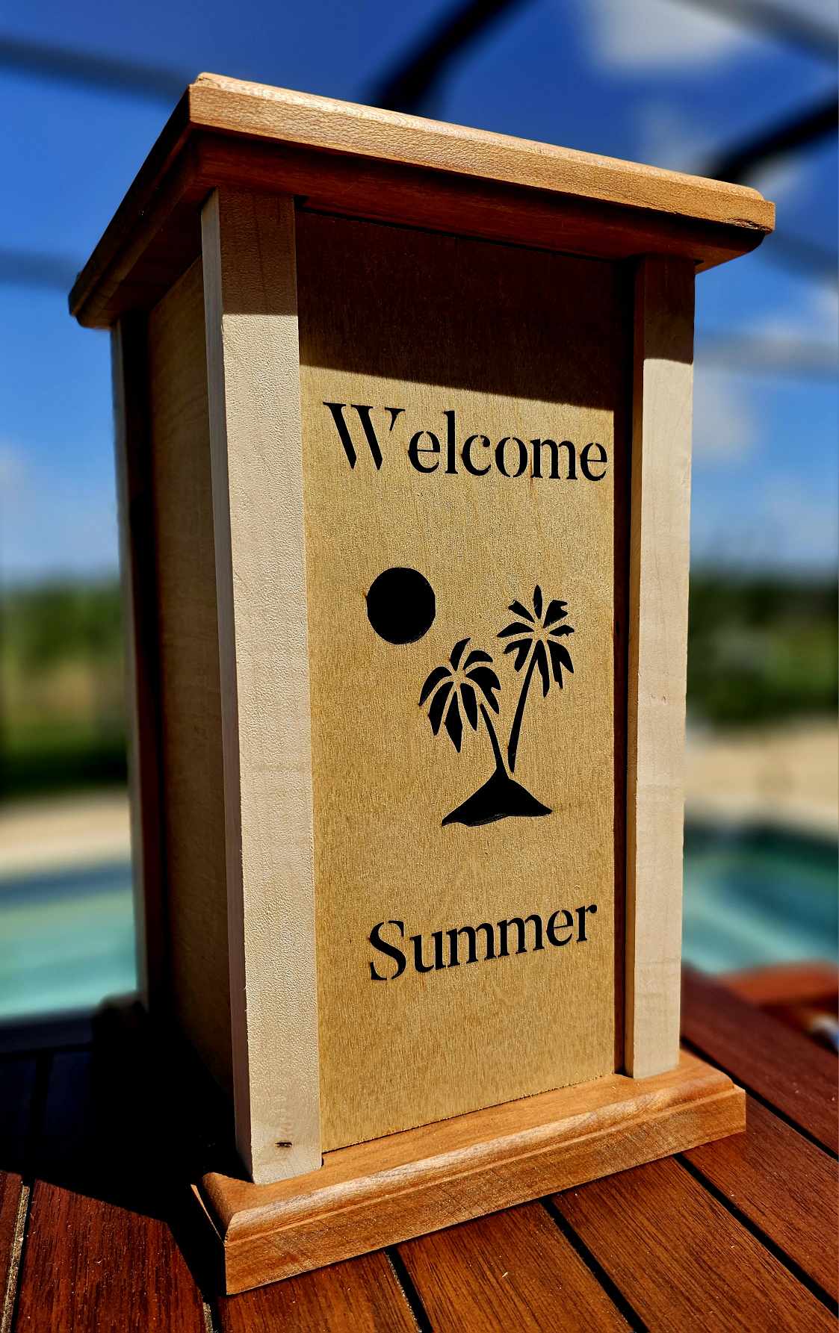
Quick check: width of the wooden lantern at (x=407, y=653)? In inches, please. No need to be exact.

6 in

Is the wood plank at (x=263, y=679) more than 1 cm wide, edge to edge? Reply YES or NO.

YES

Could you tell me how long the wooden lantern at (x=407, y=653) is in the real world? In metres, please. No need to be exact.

0.31 m

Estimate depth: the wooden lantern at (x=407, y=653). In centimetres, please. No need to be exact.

33 cm

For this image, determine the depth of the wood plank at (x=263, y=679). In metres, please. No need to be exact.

0.30 m

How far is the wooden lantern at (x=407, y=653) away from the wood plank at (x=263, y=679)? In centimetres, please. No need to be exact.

4 cm

